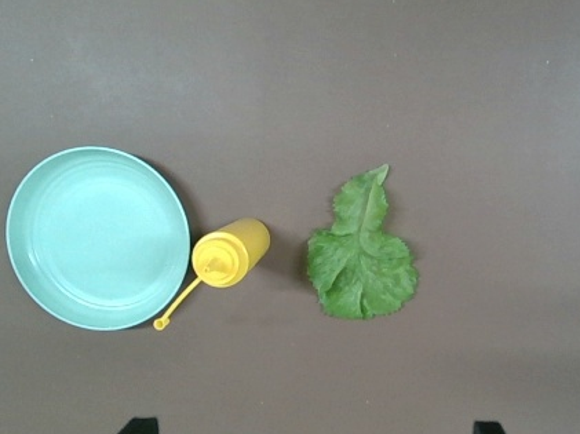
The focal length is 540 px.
If a strip of tape covers one side edge of the picture far enough to hide the yellow squeeze bottle at (229, 251) but not the leaf at (360, 267), which edge is it on: left or right?
Answer: left
In standard pixel coordinates, does the yellow squeeze bottle at (229, 251) have a larger x-coordinate than the leaf at (360, 267)?
Answer: no
